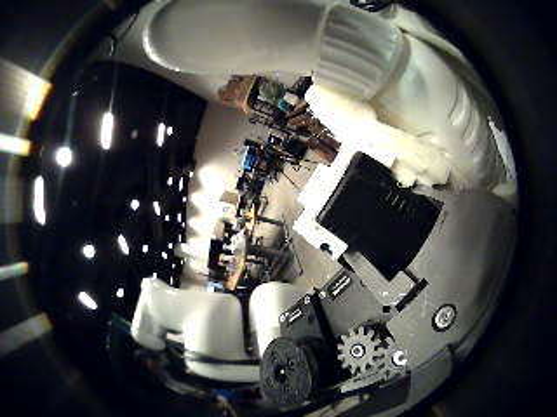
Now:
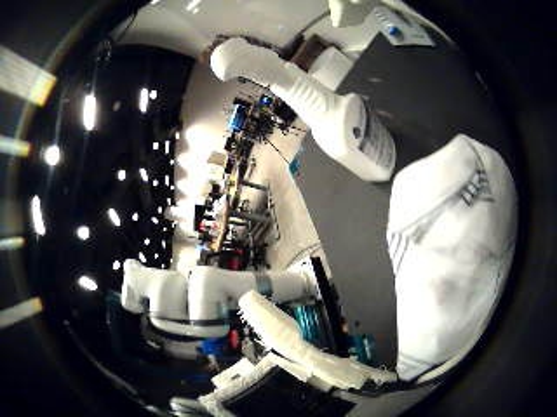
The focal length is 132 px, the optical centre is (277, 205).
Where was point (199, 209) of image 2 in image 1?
[215, 244]
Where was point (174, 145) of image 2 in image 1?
[188, 182]
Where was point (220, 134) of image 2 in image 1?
[231, 175]
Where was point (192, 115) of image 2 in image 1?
[205, 156]
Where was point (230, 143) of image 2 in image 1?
[241, 183]
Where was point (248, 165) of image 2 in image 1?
[260, 203]
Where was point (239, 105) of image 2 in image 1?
[249, 146]
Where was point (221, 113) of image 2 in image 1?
[233, 155]
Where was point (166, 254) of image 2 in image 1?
hidden
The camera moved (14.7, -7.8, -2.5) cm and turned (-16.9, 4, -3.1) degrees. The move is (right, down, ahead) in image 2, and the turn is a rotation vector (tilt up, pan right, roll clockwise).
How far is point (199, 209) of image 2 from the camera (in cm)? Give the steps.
In image 1: (215, 244)
Lens distortion: too large to triangulate
Depth by eye ≈ 192.9 cm
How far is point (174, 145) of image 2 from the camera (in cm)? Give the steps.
In image 1: (188, 182)
Lens distortion: too large to triangulate
Depth by eye ≈ 506.5 cm
